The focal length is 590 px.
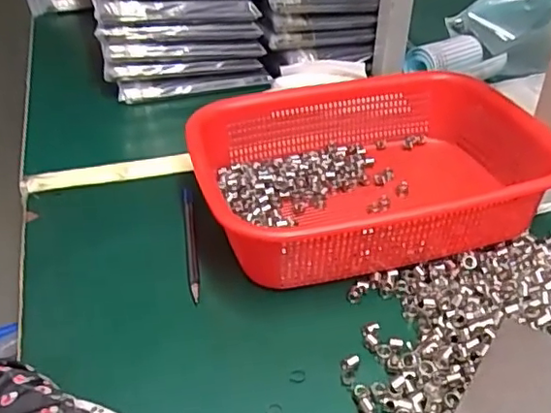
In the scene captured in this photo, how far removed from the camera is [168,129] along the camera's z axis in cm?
75.5

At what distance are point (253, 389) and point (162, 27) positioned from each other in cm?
47.7

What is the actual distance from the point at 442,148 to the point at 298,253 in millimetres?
240

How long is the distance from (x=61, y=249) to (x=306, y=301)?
20.8 centimetres

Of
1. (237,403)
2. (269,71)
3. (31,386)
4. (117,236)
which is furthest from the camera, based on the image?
(269,71)

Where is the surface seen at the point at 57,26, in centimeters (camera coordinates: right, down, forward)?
(-38.8, -32.0, 106.3)

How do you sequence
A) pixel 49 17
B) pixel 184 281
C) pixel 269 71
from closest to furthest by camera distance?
pixel 184 281 → pixel 269 71 → pixel 49 17

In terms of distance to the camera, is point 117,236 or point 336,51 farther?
point 336,51

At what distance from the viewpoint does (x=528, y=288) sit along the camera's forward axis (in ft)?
1.34

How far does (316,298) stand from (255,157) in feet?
0.61

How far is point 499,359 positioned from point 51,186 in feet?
1.39

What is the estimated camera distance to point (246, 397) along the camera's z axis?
1.220 feet

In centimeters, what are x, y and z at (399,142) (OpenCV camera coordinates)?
(12.6, -6.5, 60.4)

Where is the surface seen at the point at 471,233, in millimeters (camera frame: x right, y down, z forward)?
(157, 21, 470)

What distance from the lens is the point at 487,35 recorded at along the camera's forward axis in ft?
2.91

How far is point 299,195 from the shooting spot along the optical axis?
52.1 centimetres

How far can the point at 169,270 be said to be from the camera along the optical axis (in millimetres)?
472

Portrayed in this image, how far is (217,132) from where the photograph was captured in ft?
1.79

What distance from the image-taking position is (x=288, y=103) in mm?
561

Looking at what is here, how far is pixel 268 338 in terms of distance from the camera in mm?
412

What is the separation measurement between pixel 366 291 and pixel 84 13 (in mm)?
832

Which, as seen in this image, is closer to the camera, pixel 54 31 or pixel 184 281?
pixel 184 281
